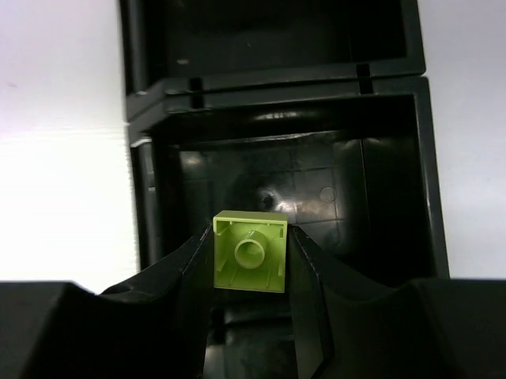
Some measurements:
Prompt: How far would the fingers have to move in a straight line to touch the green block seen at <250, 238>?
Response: Estimated at 1.8 cm.

